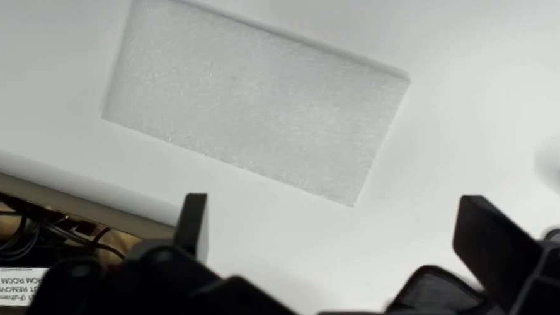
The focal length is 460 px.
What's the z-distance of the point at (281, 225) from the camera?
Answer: 41.3 cm.
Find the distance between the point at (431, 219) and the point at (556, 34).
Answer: 16.9 cm
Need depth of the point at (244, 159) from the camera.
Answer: Its depth is about 40.1 cm.
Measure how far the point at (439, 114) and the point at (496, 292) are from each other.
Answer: Roughly 26.2 cm in a straight line.
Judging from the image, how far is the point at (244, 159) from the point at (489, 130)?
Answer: The distance is about 19.9 cm.
